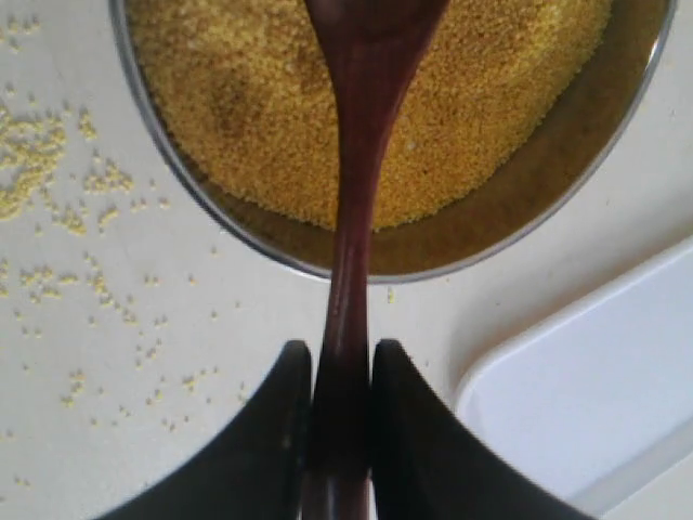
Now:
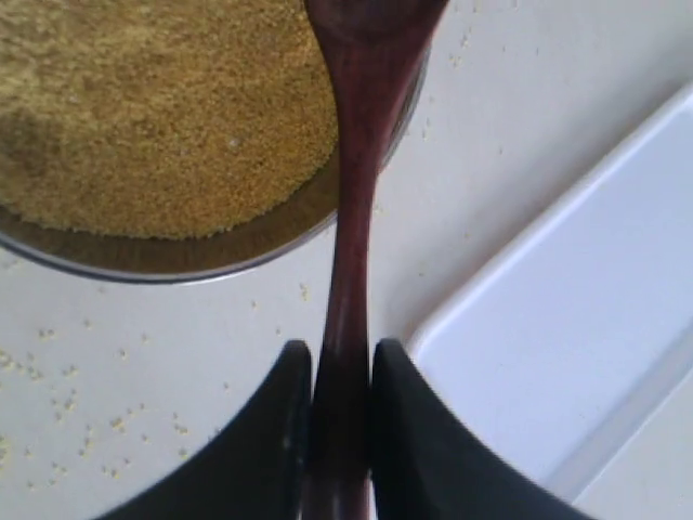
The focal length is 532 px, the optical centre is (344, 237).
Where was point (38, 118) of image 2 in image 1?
[252, 80]
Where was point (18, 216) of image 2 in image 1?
[207, 175]
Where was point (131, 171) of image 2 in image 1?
[313, 153]
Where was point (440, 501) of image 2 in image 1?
on the gripper
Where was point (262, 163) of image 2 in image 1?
[427, 172]
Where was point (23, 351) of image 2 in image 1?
[125, 292]
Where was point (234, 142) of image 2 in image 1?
[410, 146]
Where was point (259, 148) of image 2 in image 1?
[429, 157]
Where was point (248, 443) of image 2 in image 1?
on the gripper
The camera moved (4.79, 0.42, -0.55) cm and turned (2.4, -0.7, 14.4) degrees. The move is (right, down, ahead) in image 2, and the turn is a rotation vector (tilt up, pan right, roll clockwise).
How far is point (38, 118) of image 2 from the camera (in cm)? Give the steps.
In image 1: (252, 80)
Lens distortion: small
Without the rotation = (252, 80) rotated by (-2.4, 0.7, -14.4) degrees = (227, 131)
Parallax in x = 227 - 38 = 189 px
Pixels from centre = 227 - 344 = -117 px
Depth = (focal length × move right - pixels from centre × move ahead) / parallax = (532 × 4.79 - (-117) × (-0.55)) / 189 = (2548.28 - 64.35) / 189 = 2483.93 / 189 = 13.1 cm
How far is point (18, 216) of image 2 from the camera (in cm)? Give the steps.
In image 1: (207, 175)
Lens distortion: small
Without the rotation = (207, 175) rotated by (-2.4, 0.7, -14.4) degrees = (206, 232)
Parallax in x = 206 - 18 = 188 px
Pixels from centre = 206 - 344 = -138 px
Depth = (focal length × move right - pixels from centre × move ahead) / parallax = (532 × 4.79 - (-138) × (-0.55)) / 188 = (2548.28 - 75.9) / 188 = 2472.38 / 188 = 13.2 cm
